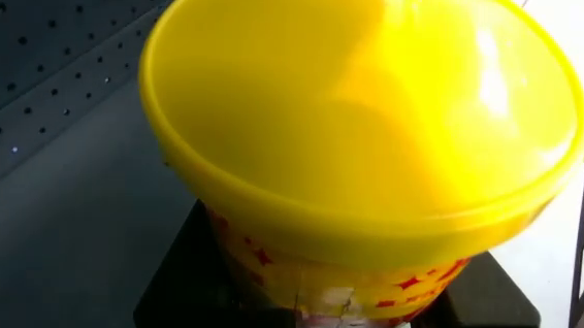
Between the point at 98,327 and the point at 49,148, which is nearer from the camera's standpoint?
the point at 98,327

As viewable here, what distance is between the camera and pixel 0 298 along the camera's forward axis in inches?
8.84

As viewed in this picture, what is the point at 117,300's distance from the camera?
231mm

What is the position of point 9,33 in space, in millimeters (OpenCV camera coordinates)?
(-196, -91, 230)

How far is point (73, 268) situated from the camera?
0.240 m

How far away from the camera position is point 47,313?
222 mm

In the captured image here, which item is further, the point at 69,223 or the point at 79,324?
the point at 69,223

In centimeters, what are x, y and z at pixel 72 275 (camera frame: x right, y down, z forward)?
(-15.7, 8.0, 23.7)

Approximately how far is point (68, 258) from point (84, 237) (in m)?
0.017

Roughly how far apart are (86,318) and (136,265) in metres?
0.044

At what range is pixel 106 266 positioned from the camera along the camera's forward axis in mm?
243

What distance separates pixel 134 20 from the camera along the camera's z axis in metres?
0.323

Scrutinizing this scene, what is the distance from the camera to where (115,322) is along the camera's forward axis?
0.732 feet

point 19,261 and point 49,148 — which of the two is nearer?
point 19,261

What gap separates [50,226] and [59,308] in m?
0.066

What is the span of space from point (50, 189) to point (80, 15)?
14.5cm

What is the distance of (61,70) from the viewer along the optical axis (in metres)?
0.278

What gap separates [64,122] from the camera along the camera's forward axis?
0.984 ft

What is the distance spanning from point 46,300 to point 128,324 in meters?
0.060

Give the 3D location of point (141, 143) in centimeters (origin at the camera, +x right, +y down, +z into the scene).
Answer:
(-13.7, -1.8, 30.5)

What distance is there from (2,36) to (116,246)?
16.5 centimetres
